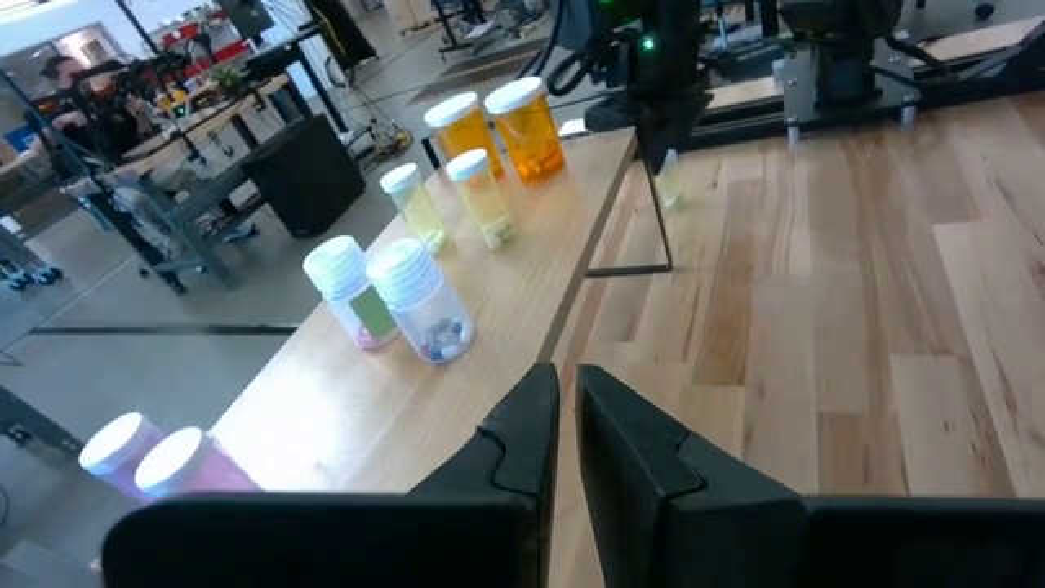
The pink bottle near 121,443 appears at a camera distance of 8.4 inches.
The real-world width of the white ribbed cap near 404,271 is close to 1.2 inches.
From where the picture was taken, the white ribbed cap near 404,271 is about 9.9 inches away.
